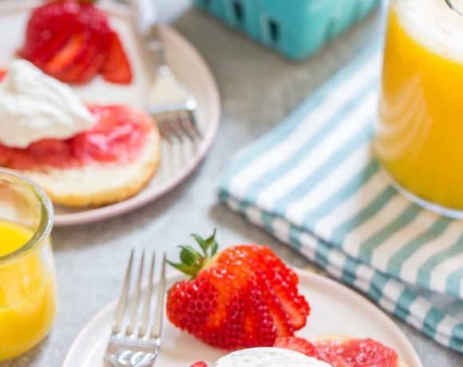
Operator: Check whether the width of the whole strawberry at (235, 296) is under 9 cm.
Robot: Yes.
